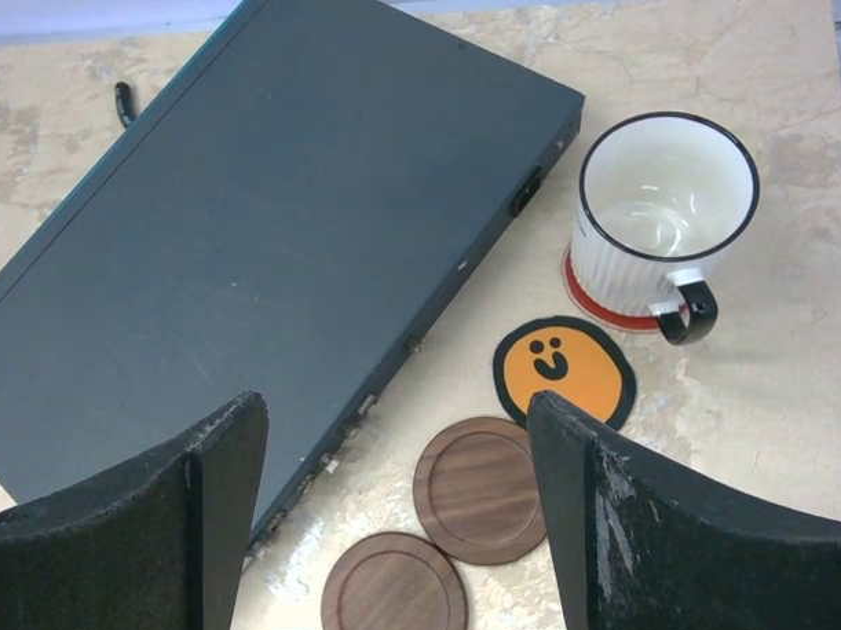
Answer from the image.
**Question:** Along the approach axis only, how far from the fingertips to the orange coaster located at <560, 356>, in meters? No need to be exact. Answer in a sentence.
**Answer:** The along-axis distance from the fingertips to the orange coaster located at <560, 356> works out to 0.15 meters.

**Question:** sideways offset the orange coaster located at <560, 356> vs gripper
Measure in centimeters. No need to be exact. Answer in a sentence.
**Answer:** To line the gripper up with the orange coaster located at <560, 356>, it needs to move 10 centimeters right.

